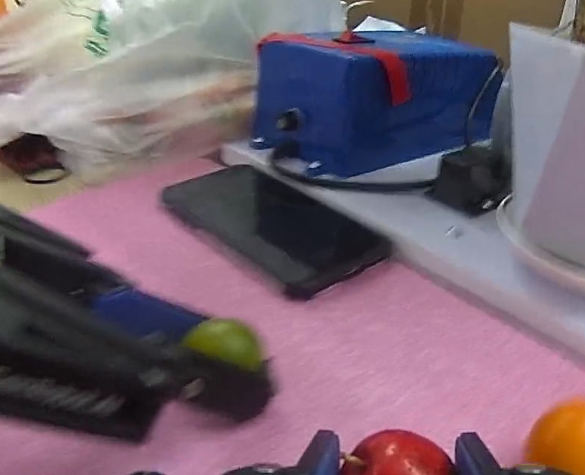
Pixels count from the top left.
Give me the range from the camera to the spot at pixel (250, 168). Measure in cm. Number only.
38.8
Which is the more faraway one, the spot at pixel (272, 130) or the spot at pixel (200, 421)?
spot at pixel (272, 130)
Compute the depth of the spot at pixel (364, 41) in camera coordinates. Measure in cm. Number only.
38.3
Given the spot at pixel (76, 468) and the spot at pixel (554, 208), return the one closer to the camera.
spot at pixel (76, 468)
